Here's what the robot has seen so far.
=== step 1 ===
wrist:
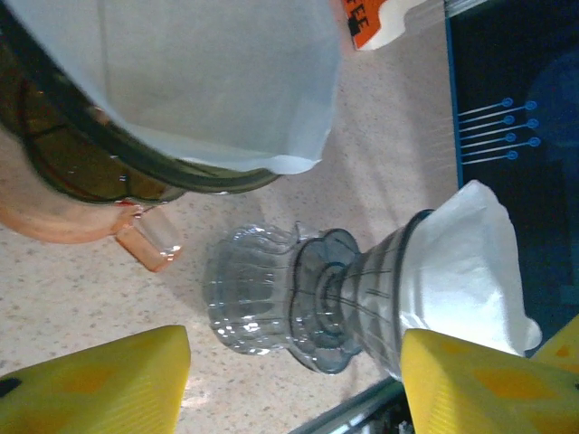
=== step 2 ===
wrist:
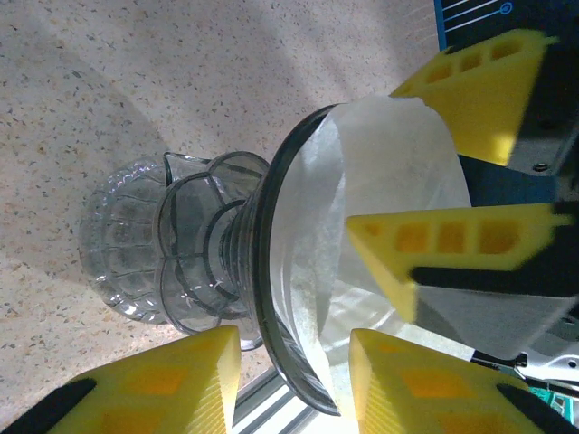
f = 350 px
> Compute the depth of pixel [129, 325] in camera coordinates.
The camera is 9 inches from pixel [129, 325].
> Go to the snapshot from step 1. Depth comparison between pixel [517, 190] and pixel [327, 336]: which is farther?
Pixel [517, 190] is farther.
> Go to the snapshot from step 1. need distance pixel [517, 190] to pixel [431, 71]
Straight line: 11 inches.
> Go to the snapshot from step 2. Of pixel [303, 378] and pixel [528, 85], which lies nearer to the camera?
It looks like pixel [303, 378] is nearer.
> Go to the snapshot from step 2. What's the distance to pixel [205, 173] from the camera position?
The depth is 6 inches.
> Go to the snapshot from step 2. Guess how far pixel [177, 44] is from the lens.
10 inches or so.
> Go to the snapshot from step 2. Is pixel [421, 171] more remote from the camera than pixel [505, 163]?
No
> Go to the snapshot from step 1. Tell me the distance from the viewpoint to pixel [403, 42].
Depth: 23 inches.
